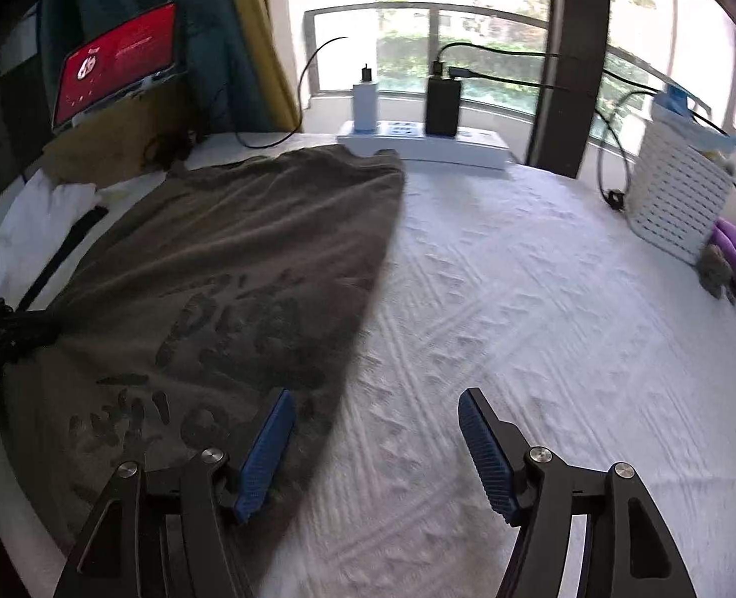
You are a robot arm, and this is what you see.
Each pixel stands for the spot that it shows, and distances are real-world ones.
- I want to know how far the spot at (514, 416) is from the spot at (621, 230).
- That's roughly 241 mm.
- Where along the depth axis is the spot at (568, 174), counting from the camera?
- Close to 326 mm.
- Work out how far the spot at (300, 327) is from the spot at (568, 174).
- ~395 mm
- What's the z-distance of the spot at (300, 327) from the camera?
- 150 mm from the camera.
